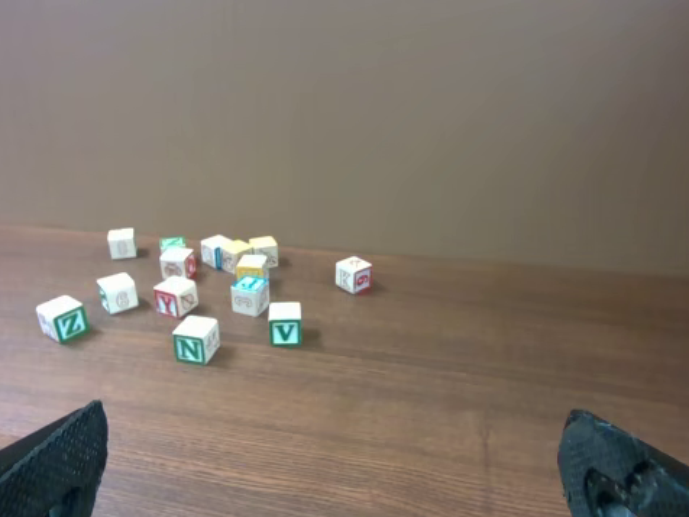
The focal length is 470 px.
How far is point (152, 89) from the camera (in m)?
0.60
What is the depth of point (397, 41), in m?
0.53
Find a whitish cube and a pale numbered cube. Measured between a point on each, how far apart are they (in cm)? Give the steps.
Whitish cube: at (249, 288), depth ≈ 48.2 cm
Pale numbered cube: at (175, 290), depth ≈ 47.8 cm
Difference in the image plane ≈ 7.5 cm
Depth difference = 48.2 - 47.8 = 0.4 cm
Distance = √(difference in the image plane² + depth difference²) = √(7.5² + 0.4²) = 7.5 cm
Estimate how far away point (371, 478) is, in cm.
30.9
